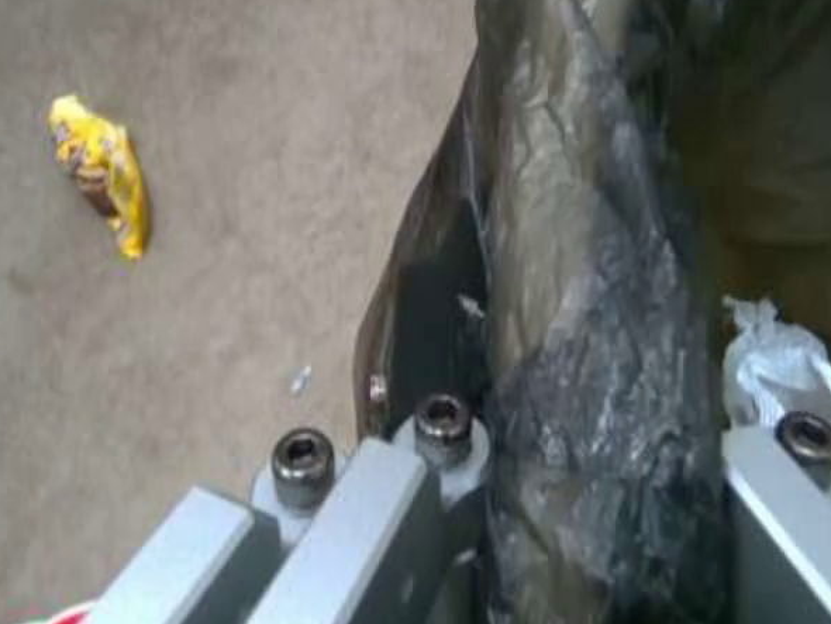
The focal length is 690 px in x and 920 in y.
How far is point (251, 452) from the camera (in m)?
0.589
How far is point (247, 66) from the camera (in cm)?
86.3
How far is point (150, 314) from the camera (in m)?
0.668
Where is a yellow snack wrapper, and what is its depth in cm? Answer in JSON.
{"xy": [96, 152], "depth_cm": 74.3}
